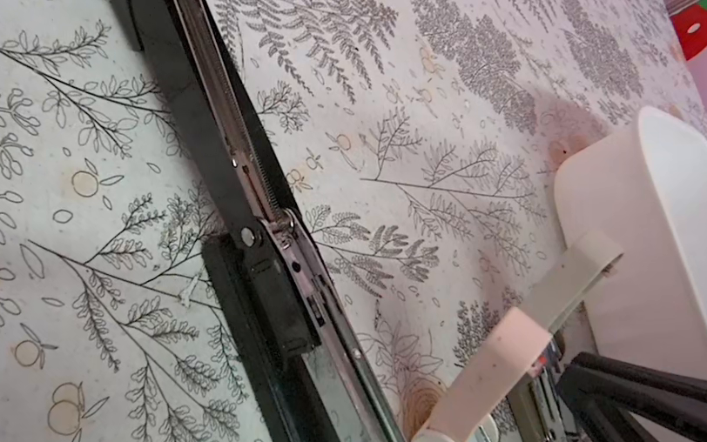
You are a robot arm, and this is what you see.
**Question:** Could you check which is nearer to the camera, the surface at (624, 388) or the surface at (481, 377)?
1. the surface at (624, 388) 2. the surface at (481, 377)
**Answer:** 2.

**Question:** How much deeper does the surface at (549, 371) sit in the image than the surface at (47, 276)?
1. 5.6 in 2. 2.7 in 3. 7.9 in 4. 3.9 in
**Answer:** 1.

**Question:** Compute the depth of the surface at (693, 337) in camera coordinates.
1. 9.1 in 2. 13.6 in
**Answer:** 2.

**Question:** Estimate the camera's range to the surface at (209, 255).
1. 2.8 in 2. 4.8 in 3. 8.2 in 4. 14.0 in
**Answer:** 3.

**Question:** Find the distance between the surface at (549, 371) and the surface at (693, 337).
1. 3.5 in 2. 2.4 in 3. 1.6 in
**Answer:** 1.

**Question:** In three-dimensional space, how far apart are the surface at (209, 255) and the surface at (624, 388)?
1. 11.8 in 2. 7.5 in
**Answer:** 2.

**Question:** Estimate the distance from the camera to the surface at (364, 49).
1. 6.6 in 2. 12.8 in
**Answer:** 2.

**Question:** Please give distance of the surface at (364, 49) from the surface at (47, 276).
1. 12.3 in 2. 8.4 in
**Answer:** 2.

